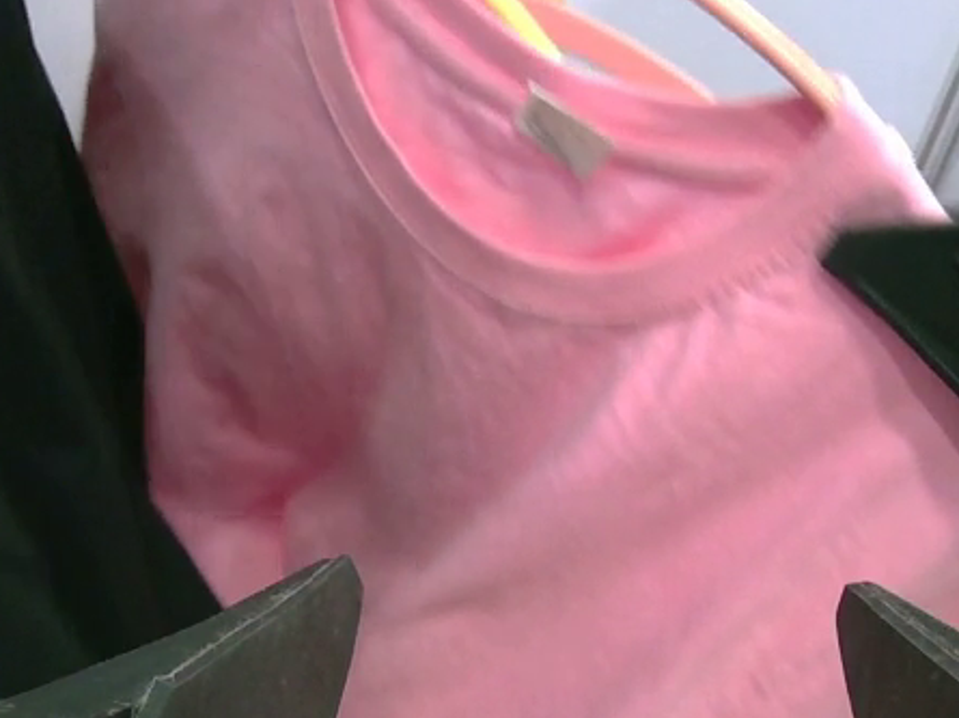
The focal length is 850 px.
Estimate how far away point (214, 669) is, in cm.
9.5
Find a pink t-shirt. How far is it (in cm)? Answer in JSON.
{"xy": [604, 438], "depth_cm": 27.3}
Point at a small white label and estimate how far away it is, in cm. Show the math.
Location: (567, 136)
Edge pixels: (526, 105), (600, 163)
Size in pixels = √((600 - 526)² + (163 - 105)²) = 94 px
Actual size ≈ 3.0 cm
Depth = focal length · actual size / size in pixels = 850 · 3.0 / 94 = 27.1 cm
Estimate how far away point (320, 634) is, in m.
0.130
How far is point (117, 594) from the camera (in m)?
0.288
